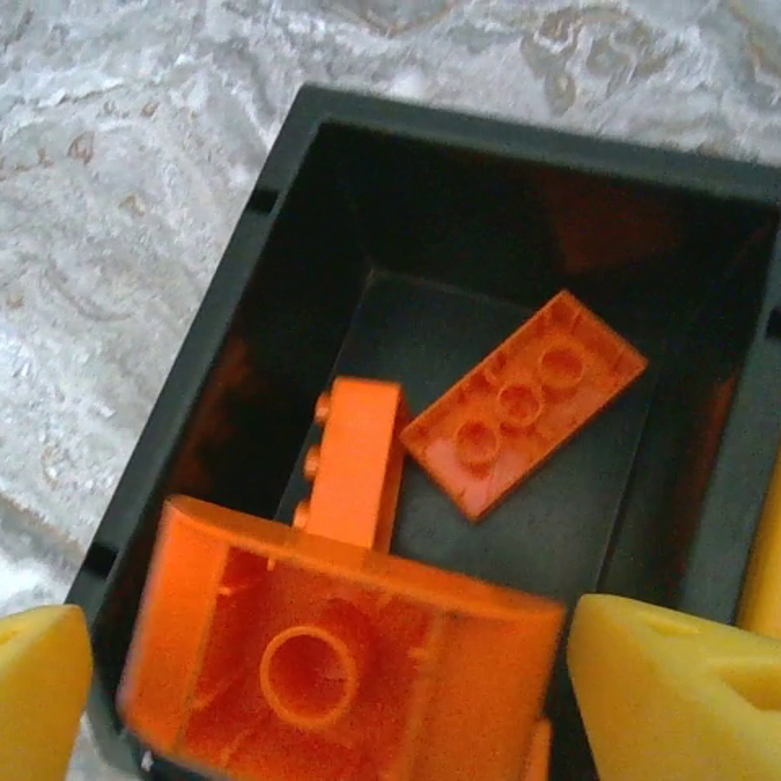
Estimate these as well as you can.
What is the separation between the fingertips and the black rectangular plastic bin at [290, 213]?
99 mm

